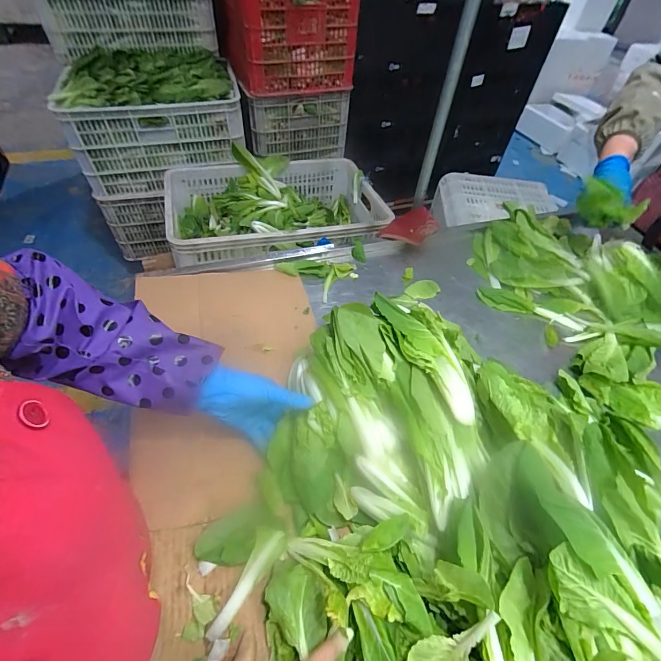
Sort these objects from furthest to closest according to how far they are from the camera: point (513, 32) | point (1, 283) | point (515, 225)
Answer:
point (513, 32) → point (515, 225) → point (1, 283)

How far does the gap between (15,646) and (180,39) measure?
1647 millimetres

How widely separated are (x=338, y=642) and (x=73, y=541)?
0.256 m

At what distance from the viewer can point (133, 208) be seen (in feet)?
4.503

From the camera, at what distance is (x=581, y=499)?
326mm

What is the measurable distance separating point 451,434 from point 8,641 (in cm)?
39.8

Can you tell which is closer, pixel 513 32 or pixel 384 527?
pixel 384 527

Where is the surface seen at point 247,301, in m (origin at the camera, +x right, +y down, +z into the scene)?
(-0.148, -0.052, 0.650)

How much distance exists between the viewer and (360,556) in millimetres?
387

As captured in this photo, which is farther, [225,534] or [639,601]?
[225,534]

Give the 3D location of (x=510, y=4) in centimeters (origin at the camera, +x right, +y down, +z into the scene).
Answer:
(69.7, -126.6, 141.2)

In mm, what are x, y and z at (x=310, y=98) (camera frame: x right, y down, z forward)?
(-70, -835, 1313)

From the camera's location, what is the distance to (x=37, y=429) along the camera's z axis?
0.231 metres

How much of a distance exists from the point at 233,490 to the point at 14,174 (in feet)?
7.450

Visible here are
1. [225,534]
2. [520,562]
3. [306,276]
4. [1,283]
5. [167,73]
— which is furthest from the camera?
[167,73]

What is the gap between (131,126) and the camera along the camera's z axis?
1156 millimetres

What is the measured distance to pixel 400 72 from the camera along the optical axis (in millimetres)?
1461

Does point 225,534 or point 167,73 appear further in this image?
point 167,73

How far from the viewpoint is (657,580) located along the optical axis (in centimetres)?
30.5

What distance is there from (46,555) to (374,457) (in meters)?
0.318

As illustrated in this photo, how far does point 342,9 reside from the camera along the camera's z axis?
112.8cm

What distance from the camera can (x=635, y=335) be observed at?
0.592m

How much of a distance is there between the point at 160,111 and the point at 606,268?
4.267ft
